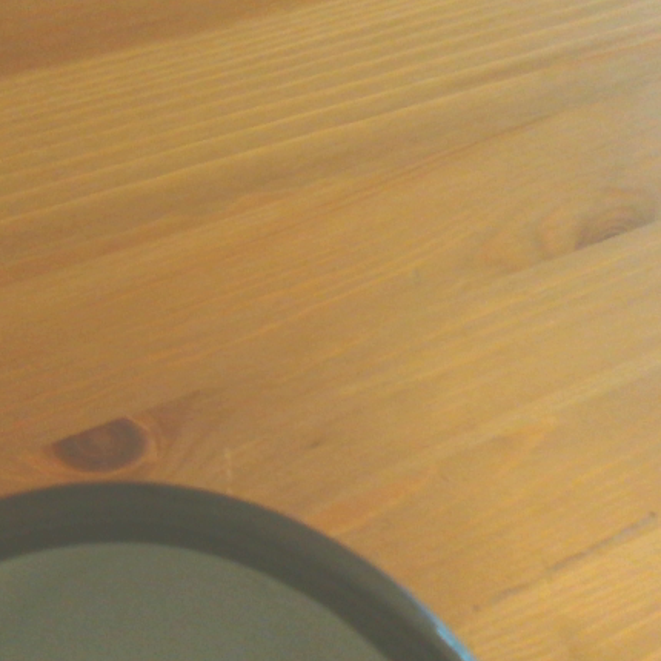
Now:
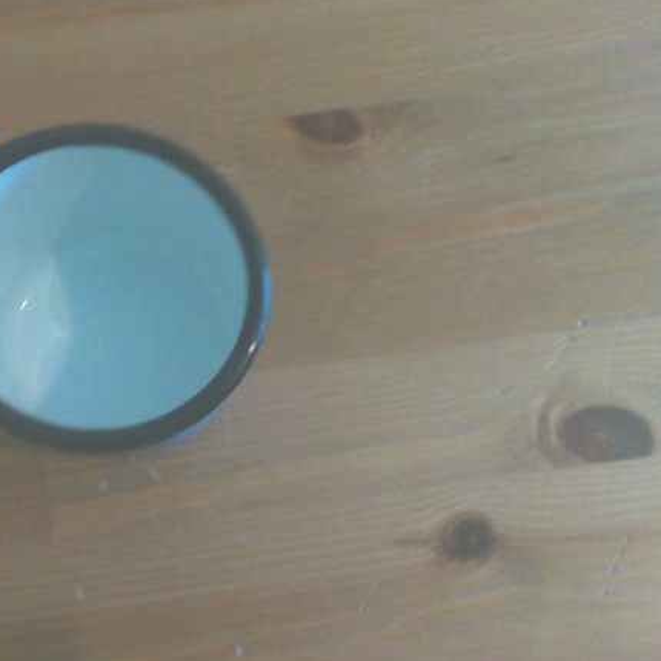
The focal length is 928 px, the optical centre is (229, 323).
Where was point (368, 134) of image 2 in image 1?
[152, 446]
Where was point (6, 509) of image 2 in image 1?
out of view
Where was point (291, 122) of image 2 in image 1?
[53, 451]
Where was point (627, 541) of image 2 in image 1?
out of view
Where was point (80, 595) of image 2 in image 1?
out of view
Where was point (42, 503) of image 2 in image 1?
out of view
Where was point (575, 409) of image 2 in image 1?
out of view
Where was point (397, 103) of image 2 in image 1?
[181, 397]
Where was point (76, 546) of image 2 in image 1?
out of view
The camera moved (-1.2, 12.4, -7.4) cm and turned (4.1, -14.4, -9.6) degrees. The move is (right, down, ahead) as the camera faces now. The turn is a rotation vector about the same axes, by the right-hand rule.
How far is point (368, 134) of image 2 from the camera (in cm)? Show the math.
In image 1: (152, 446)
Lens distortion: small
Without the rotation = (152, 446) rotated by (-4.1, 14.4, 9.6) degrees = (361, 521)
Parallax in y = 521 - 134 = 387 px
Pixels from centre = 521 - 323 = 198 px
Depth = (focal length * move down - pixels from centre * move ahead) / parallax = (928 * 12.4 - 198 * (-7.4)) / 387 = (11507.2 - (-1465.2)) / 387 = 12972.4 / 387 = 33.5 cm
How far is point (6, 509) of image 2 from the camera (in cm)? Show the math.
In image 1: out of view, so can't triangulate
Depth: about 30.4 cm
